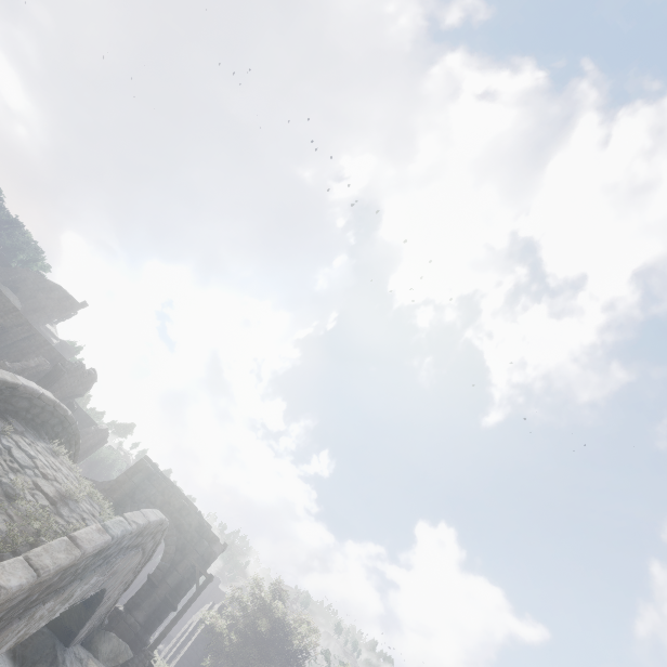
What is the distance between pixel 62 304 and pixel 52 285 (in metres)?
3.96

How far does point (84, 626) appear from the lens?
9.34 metres

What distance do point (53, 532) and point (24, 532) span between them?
1.24 feet

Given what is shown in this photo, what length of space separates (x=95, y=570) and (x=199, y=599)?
71.2m

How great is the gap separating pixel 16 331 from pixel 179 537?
90.8 feet

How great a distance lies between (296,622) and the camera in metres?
26.4

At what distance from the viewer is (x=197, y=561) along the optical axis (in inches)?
777

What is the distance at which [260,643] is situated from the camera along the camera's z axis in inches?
1010

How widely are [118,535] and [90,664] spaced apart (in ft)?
33.3

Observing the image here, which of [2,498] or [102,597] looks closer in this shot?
[2,498]

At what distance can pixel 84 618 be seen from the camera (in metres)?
9.21

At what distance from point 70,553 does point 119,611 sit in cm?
1854

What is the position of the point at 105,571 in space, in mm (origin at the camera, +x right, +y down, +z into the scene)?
(-4139, 4299, 6271)

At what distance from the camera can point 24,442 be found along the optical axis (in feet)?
22.0

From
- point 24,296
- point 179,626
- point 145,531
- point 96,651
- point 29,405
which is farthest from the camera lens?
point 24,296

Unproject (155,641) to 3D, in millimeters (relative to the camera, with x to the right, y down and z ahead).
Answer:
(-8140, 14013, 15843)

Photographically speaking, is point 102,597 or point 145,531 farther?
point 102,597

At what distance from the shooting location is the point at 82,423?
39.4m

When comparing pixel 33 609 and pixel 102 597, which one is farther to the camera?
pixel 102 597

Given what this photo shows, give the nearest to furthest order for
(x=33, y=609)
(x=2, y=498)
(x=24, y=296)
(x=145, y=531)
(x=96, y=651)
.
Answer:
(x=33, y=609) → (x=2, y=498) → (x=145, y=531) → (x=96, y=651) → (x=24, y=296)

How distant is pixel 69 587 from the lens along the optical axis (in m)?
5.11

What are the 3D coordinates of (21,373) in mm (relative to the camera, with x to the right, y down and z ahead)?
(-20609, 2589, 22553)

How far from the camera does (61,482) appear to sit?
6.67 metres
